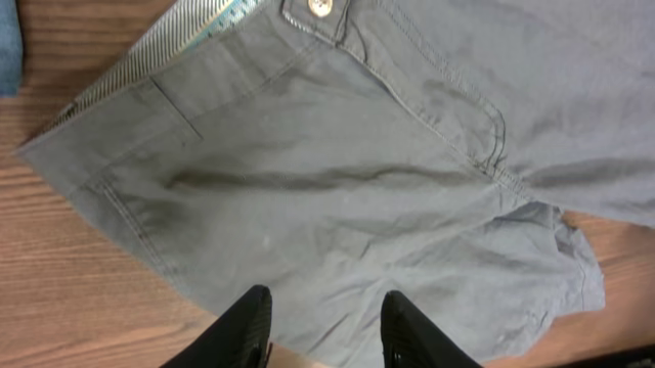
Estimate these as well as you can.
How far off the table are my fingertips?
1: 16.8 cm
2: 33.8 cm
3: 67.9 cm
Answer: 1: 16.8 cm
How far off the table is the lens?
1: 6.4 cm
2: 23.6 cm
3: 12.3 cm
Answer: 2: 23.6 cm
